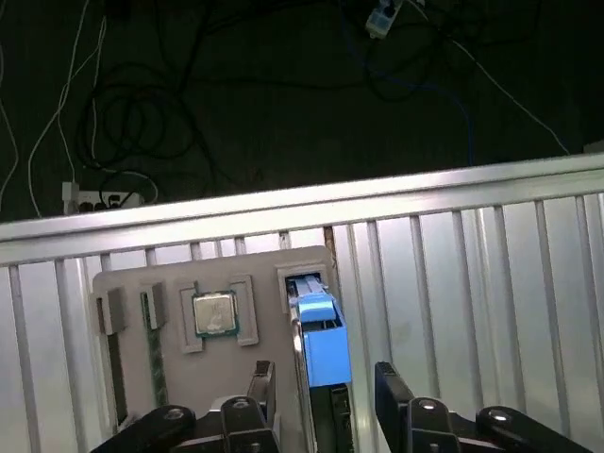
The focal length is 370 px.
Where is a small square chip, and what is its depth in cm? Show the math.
Location: (214, 309)
Edge pixels: (213, 293), (216, 335)
Apparent size = √((216 - 213)² + (335 - 293)²) = 42 px
Real size ≈ 3.6 cm
Distance from the camera = focal length · real size / apparent size = 370 · 3.6 / 42 = 31.7 cm
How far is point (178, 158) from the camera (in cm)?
114.9
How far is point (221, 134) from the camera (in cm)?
115.1
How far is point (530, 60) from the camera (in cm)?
118.5
